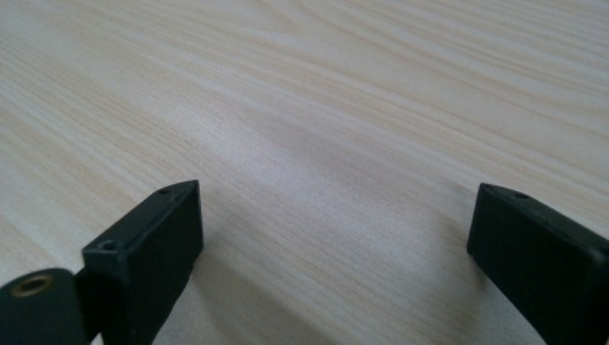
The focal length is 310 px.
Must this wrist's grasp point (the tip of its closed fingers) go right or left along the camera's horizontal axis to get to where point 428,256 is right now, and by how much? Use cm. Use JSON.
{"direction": "right", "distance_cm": 3.2}

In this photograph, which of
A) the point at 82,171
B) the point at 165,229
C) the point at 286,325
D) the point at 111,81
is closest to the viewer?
the point at 165,229

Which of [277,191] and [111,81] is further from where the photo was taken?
[111,81]

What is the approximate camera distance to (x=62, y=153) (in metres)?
0.12

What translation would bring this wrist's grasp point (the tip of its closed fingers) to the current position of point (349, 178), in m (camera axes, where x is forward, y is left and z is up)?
(0.001, -0.008, 0.004)

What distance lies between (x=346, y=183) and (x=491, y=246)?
4.9 centimetres

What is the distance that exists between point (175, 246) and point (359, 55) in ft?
0.38

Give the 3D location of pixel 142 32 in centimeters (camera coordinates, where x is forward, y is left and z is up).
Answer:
(15.0, 7.8, 6.8)

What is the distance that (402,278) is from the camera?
98mm

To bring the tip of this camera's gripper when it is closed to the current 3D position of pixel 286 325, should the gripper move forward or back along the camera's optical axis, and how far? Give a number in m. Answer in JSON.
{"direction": "back", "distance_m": 0.020}

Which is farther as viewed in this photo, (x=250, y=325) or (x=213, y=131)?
(x=213, y=131)

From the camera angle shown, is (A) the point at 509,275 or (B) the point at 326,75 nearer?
(A) the point at 509,275

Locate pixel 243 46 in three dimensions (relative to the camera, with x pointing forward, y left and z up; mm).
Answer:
(145, 28, 59)

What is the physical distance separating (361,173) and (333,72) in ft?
0.17

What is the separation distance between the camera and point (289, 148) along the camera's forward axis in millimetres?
120

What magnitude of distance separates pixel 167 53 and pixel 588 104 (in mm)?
183

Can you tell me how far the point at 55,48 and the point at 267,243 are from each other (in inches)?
5.51

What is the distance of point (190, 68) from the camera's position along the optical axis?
139 mm

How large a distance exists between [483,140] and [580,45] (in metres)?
0.08

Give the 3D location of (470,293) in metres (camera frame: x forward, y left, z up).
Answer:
(0.096, -0.051, -0.038)

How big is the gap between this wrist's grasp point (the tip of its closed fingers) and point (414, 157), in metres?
0.04

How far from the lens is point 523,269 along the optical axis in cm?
6.9

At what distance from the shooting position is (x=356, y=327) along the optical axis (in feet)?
0.30

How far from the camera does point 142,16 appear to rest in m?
0.16

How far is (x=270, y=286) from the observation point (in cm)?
9.7

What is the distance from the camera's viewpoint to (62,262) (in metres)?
0.10

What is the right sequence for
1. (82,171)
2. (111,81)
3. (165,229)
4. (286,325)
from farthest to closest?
(111,81) > (82,171) > (286,325) > (165,229)
